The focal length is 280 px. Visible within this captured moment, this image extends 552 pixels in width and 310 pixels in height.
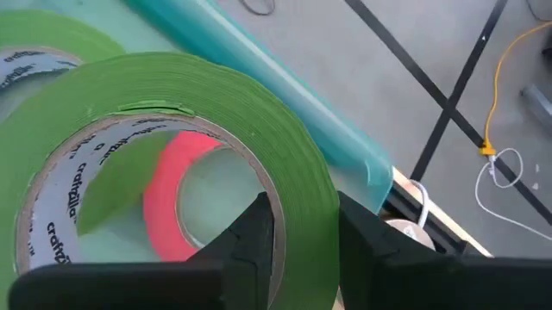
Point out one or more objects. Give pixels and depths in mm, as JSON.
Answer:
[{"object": "green tape roll", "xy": [172, 126], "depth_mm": 99}]

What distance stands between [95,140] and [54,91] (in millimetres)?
20

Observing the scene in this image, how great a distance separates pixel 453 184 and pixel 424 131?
1.159 ft

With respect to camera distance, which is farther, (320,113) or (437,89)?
(437,89)

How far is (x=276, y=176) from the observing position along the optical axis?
9.3cm

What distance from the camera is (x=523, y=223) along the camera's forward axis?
1.736 m

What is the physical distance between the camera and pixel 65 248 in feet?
0.354

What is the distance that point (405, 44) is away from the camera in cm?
141.0

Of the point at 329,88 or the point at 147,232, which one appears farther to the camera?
the point at 329,88

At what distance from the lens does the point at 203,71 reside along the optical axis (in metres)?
0.092

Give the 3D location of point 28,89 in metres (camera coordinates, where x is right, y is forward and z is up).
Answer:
(-0.139, 0.157, 0.039)

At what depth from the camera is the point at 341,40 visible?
4.152 feet

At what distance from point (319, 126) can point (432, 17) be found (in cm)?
170.4

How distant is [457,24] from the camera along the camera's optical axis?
1561 mm

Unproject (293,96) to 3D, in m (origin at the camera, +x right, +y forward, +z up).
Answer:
(0.013, 0.176, 0.038)

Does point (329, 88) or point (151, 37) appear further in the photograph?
point (329, 88)

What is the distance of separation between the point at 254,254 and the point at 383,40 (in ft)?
4.989

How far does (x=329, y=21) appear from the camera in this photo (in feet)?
4.080
